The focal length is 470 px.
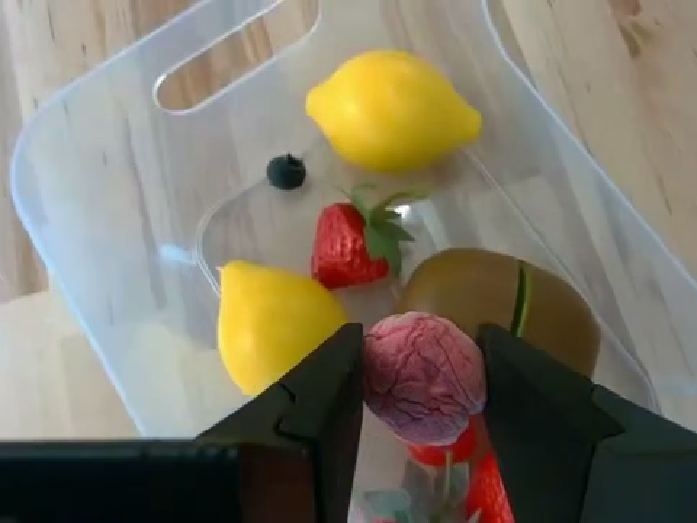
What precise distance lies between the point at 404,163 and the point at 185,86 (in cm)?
10.8

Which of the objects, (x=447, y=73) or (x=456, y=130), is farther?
(x=447, y=73)

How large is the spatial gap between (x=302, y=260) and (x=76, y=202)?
0.328ft

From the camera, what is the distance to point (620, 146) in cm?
18.3

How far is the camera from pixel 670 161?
0.180 meters

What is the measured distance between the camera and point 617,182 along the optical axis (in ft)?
0.593

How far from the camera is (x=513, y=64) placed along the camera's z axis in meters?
0.195

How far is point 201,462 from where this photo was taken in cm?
3.5

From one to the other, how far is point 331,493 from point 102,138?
0.195m

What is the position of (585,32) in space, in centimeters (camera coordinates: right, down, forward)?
(10.2, -9.8, 19.4)

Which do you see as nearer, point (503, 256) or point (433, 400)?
point (433, 400)

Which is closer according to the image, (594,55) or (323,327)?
(323,327)

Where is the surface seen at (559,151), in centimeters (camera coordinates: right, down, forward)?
(8.6, -4.5, 18.6)

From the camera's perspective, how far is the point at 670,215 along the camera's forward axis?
17.6 centimetres

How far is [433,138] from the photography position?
0.162 m

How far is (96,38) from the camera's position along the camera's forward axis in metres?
0.219

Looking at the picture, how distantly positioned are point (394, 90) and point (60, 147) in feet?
0.489

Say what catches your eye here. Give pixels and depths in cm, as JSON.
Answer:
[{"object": "tupperware", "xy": [90, 262], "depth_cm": 20.0}]
